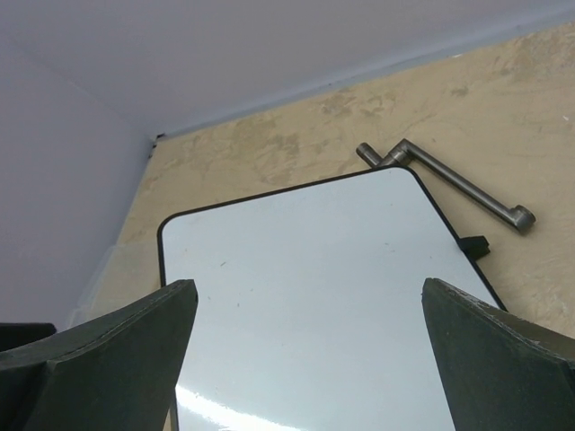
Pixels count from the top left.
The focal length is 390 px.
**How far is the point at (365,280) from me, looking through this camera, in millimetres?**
371 millimetres

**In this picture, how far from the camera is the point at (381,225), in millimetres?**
411 millimetres

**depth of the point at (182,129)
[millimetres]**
924 millimetres

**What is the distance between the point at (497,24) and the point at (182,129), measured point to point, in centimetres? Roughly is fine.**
67 centimetres

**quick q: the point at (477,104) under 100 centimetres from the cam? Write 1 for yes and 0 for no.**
1

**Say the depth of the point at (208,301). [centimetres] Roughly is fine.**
37 centimetres

